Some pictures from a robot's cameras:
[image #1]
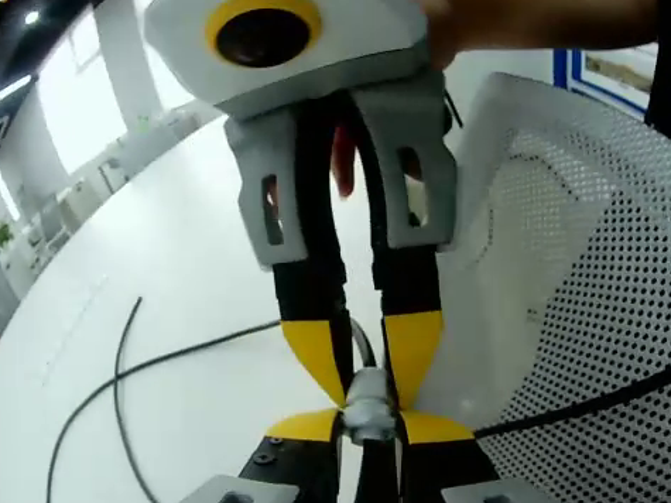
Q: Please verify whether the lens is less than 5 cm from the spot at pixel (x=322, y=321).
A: nope
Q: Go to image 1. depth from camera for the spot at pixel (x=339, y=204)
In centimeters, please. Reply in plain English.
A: About 48.1 cm.
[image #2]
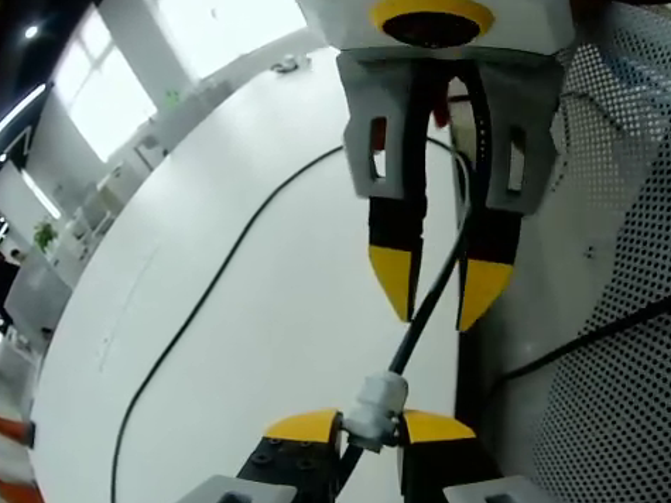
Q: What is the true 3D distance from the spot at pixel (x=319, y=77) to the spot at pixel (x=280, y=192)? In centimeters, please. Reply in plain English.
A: approx 69.3 cm
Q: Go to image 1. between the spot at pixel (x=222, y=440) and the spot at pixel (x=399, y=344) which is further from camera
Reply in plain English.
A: The spot at pixel (x=222, y=440) is farther.
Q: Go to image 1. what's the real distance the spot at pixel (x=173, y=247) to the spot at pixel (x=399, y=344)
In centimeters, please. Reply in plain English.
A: Looks like 51.3 cm.
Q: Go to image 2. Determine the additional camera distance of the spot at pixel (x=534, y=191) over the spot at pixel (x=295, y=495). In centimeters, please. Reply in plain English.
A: 3.9 cm.
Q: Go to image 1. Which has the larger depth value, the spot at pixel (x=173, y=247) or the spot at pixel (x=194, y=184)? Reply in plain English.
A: The spot at pixel (x=194, y=184) is the more distant one.
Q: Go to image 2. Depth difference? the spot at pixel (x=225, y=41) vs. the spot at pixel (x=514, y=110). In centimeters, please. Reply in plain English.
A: Roughly 179.5 cm farther from the camera.
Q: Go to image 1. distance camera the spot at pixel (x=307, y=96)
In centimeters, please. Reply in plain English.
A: The spot at pixel (x=307, y=96) sits about 9.2 cm away.
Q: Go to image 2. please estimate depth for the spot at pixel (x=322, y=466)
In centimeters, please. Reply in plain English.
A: Roughly 6.8 cm from the viewpoint.
